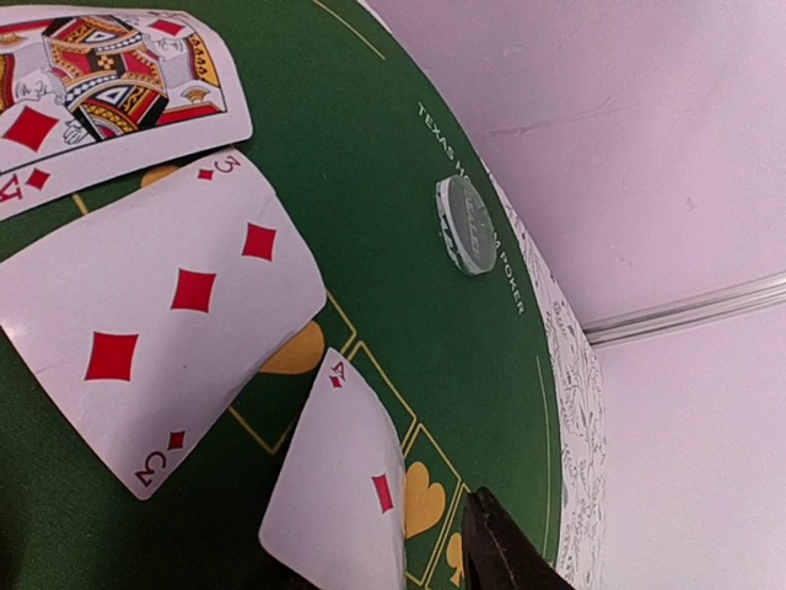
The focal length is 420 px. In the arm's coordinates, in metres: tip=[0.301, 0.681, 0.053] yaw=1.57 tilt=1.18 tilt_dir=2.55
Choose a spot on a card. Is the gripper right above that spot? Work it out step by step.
Card: pixel (149, 307)
Going straight down, the gripper lands at: (367, 505)
Error right in the picture ≈ -0.057 m
Error up in the picture ≈ 0.042 m
Picture right, in the arm's axes = (cos(yaw), sin(yaw)) = (cos(1.57), sin(1.57)) = (0.001, 1.000)
Picture up, in the arm's axes = (-sin(yaw), cos(yaw)) = (-1.000, 0.001)
Move = error right × picture right + error up × picture up = -0.057 × (0.001, 1.000) + 0.042 × (-1.000, 0.001) = (-0.042, -0.057) m
Goal = tip + move = (0.301, 0.681) + (-0.042, -0.057) = (0.259, 0.624) m
Length of the move = √((-0.042)² + (-0.057)²) = 0.071 m
Lined up (within 0.02 m)? 0.071 ≥ 0.02, so no
